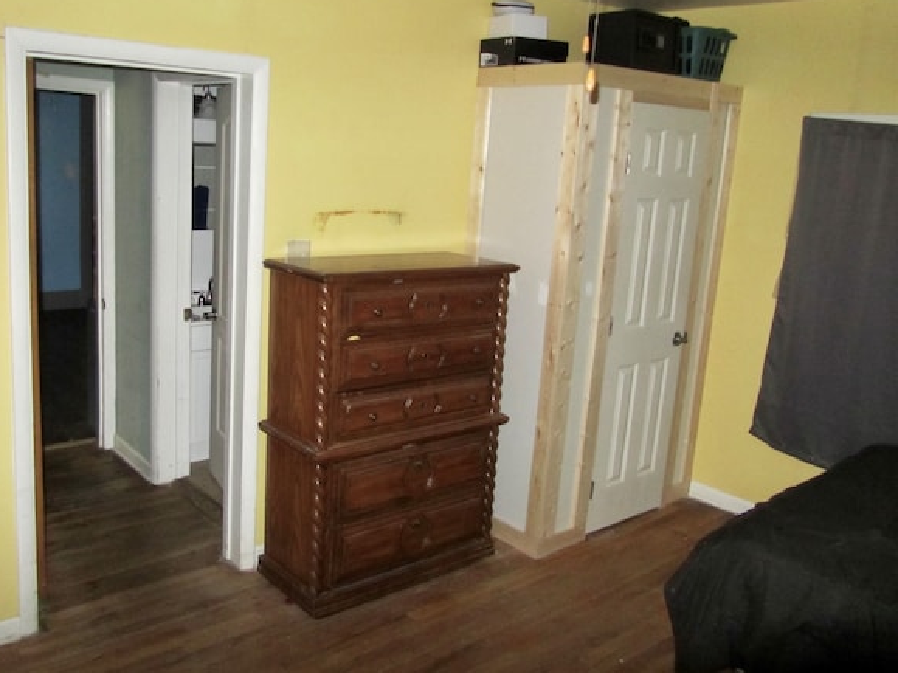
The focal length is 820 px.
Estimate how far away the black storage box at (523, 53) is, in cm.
356.4
